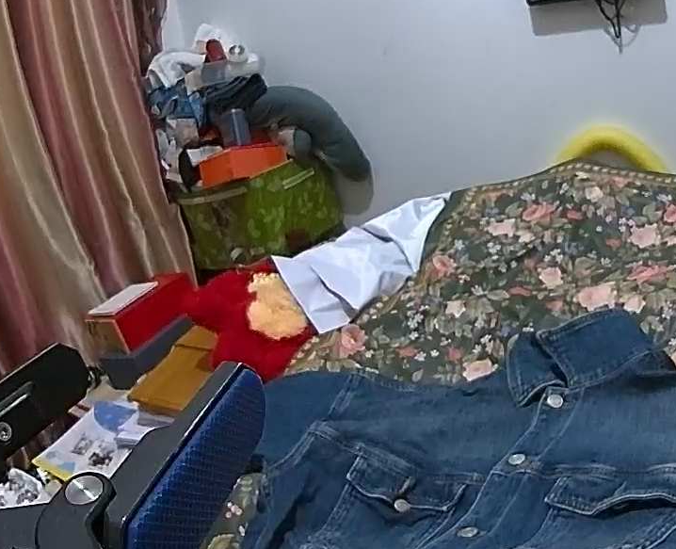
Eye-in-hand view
Input: Which is at a greater distance from the camera, the surface at <208, 88> or the surface at <443, 521>? Tell me briefly.
Output: The surface at <208, 88>.
Input: Looking at this photo, what's the depth of the surface at <470, 130>? No need to be exact. Tell me briefly.
Output: Close to 186 cm.
Input: Estimate the distance between the camera and the surface at <650, 131>. No need to be exact. Tell me briefly.
Output: The camera is 154 cm from the surface at <650, 131>.
Input: How much deeper does the surface at <512, 89> sit in the image than the surface at <527, 255>? No need to be exact. Tell me briefly.
Output: 81 cm.
Input: Quick one: depth of the surface at <152, 307>? No need to be exact. Tell me briefly.
Output: Around 140 cm.
Input: how far is it the surface at <512, 89> to the surface at <470, 130>
No need to be exact. Tell me briefly.
Output: Looks like 21 cm.
